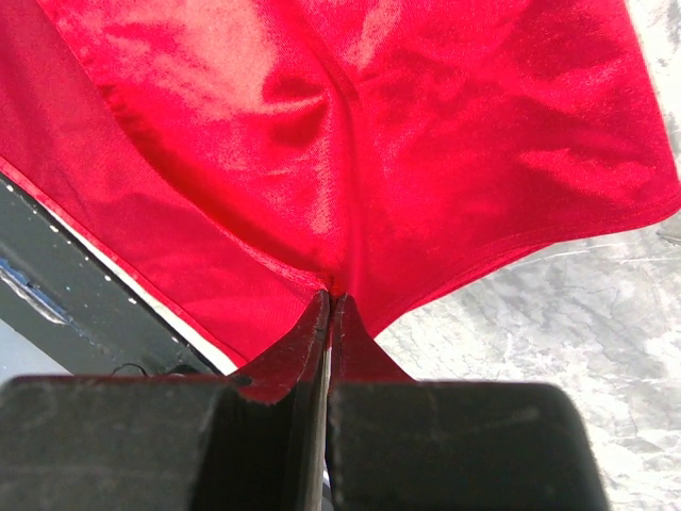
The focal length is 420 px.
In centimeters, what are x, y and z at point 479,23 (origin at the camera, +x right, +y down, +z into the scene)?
(4.7, -8.2, 14.8)

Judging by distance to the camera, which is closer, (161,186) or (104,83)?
(104,83)

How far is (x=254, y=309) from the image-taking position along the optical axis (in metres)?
0.250

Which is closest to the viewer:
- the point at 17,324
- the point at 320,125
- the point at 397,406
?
the point at 397,406

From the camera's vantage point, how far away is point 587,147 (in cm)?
16.2

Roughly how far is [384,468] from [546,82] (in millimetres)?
164

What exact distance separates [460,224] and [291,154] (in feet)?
0.269

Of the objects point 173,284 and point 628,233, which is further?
point 173,284

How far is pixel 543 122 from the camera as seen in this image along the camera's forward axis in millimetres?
162

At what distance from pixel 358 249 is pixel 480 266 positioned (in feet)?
0.191

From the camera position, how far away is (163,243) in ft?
0.779

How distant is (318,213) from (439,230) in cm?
5.6

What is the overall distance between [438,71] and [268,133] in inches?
3.00

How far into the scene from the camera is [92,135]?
8.28 inches

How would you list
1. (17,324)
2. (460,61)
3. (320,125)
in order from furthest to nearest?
(17,324) > (320,125) > (460,61)

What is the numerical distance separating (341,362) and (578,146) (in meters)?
0.135

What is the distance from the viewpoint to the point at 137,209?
227 mm

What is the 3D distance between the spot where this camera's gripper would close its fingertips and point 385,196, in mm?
63

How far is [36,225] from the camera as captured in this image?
250 millimetres

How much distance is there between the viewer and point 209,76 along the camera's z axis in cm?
18.0

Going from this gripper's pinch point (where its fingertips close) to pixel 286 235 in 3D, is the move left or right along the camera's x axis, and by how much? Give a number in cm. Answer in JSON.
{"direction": "left", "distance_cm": 2.4}

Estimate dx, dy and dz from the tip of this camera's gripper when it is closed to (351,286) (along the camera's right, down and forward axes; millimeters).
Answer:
(7, -2, 57)

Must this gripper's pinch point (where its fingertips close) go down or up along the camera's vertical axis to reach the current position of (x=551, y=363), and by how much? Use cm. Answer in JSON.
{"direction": "down", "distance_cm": 4.2}

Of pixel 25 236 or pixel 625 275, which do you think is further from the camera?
pixel 25 236

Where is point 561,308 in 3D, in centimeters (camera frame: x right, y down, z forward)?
(10.6, 2.7, 20.8)

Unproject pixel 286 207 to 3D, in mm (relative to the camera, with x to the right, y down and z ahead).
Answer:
(-29, -22, 196)

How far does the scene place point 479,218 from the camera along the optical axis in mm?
186
